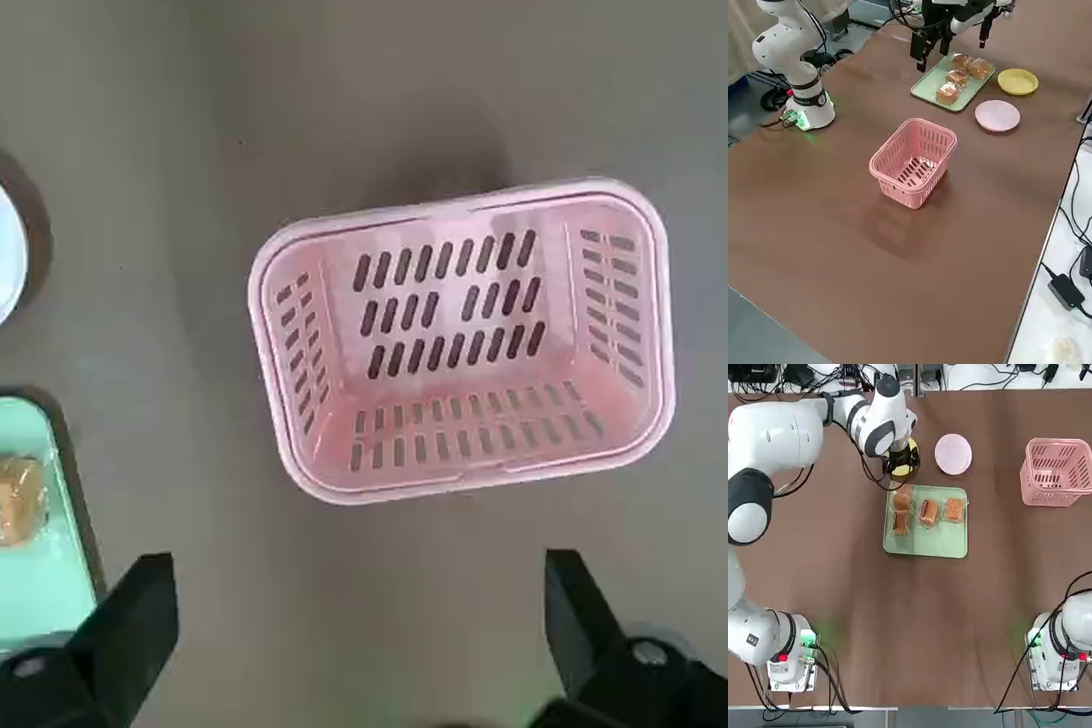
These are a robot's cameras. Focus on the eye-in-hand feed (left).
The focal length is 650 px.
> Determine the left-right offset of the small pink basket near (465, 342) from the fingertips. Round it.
right: 0.06 meters
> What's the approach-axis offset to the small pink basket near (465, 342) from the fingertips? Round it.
0.43 meters
